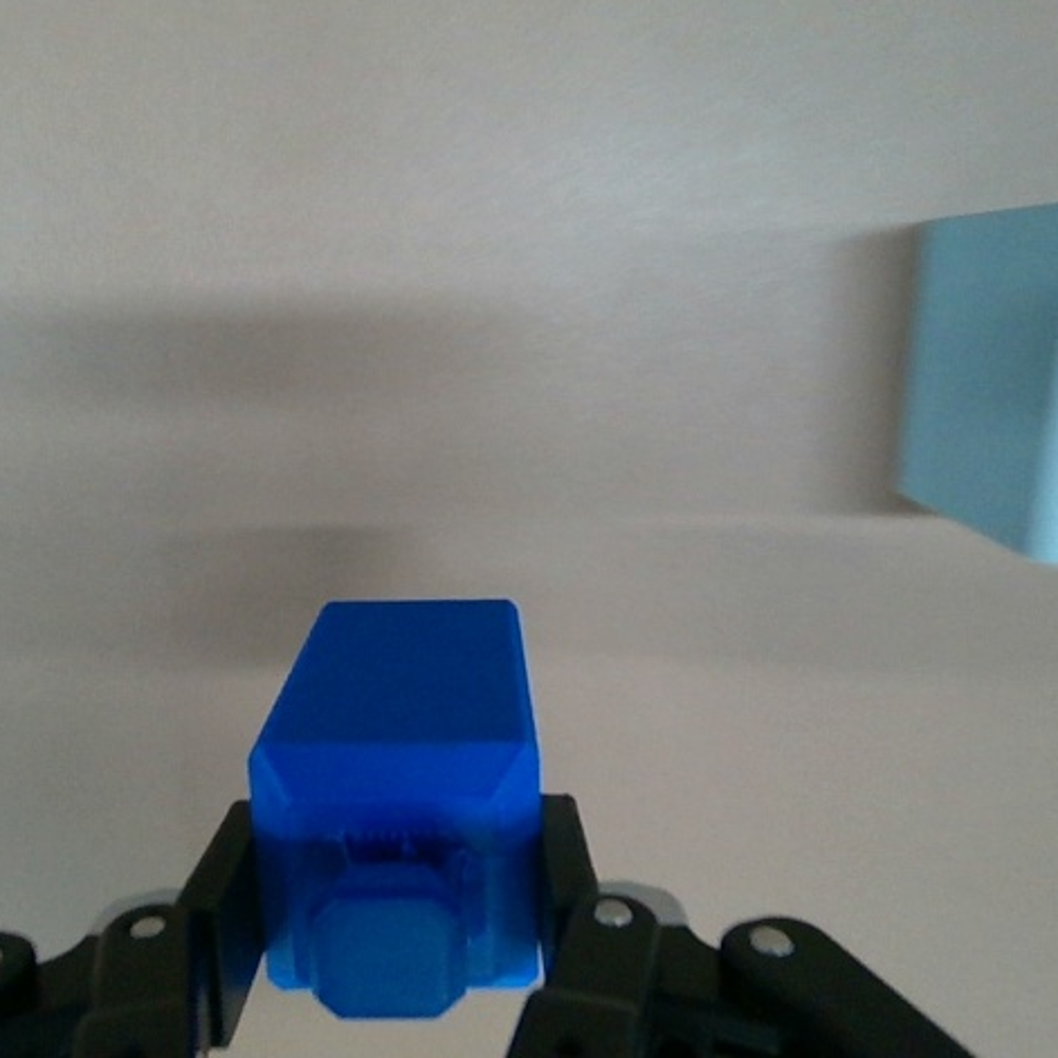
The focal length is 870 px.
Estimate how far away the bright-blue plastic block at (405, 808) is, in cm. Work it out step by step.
Physical span ~ 4.5 cm
Edge pixels: (253, 811), (540, 807)
Span in pixels = sqrt((540 - 253)**2 + (811 - 807)**2) = 287 px
Depth = focal length * physical span / span in pixels = 870 * 4.5 / 287 = 13.6 cm
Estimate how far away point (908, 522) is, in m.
0.30
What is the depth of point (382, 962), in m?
0.13
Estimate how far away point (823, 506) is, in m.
0.30
